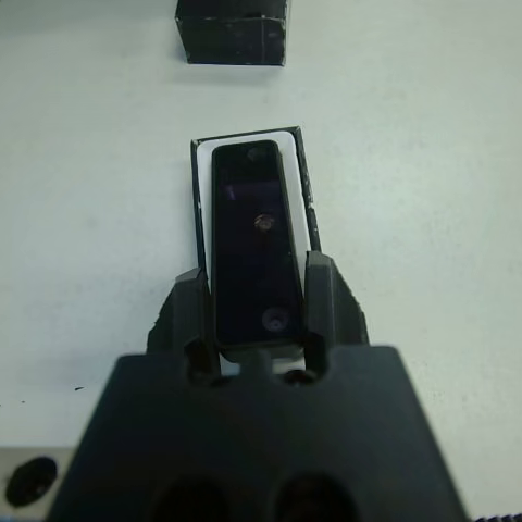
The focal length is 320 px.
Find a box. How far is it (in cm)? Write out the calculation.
Position in the image: (223, 32)
Edge pixels: (179, 32), (286, 32)
Span in pixels = 286 - 179 = 107 px
True span ~ 5.5 cm
Distance from the camera = focal length * true span / span in pixels = 320 * 5.5 / 107 = 16.4 cm
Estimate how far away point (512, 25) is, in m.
0.18
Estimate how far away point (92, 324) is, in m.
0.15
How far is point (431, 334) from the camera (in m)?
0.14
